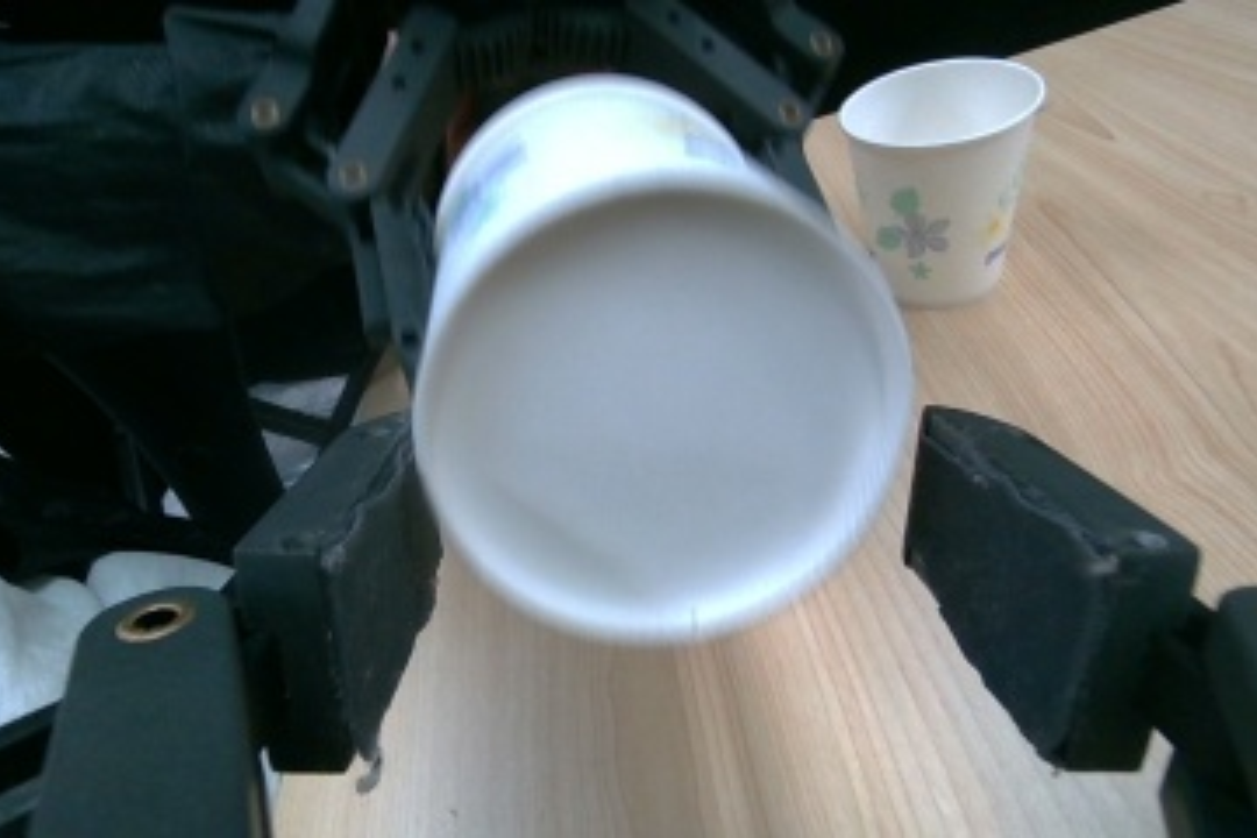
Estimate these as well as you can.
Measure the width of the cup at (937, 120) from the image. Give it in millimetres. A rough figure will do.
60 millimetres

Find the distance between the cup at (937, 120) and the camera. Give it in millimetres. A rough figure will do.
323 millimetres

Figure out the length of the cup at (937, 120). Give it in millimetres. A rough figure will do.
101 millimetres

